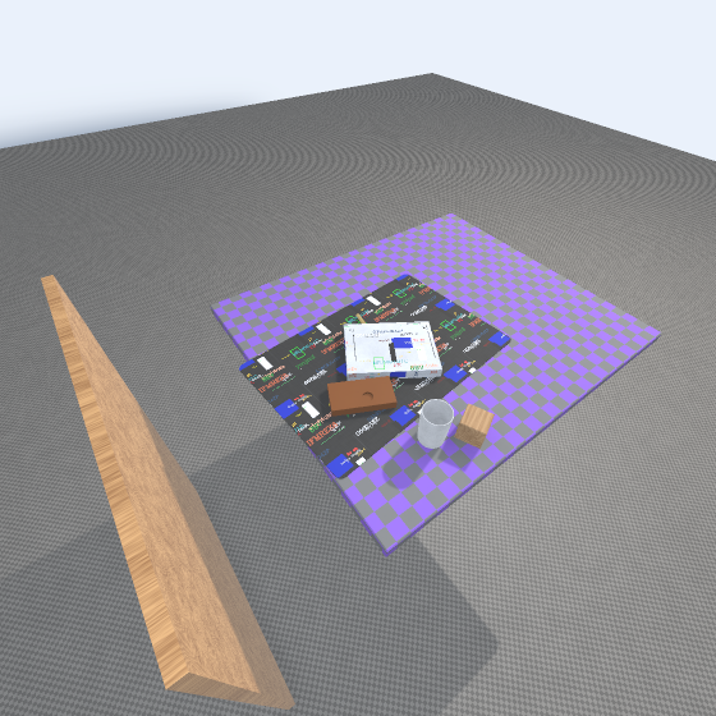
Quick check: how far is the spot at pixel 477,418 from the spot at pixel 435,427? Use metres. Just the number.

0.092

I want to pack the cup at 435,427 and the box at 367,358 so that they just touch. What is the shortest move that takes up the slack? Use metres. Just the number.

0.113

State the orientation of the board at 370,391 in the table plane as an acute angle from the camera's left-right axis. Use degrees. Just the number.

10

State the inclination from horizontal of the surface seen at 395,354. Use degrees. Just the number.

0

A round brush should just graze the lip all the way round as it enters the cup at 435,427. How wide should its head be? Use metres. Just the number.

0.052

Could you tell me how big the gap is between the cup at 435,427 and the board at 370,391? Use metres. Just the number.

0.061

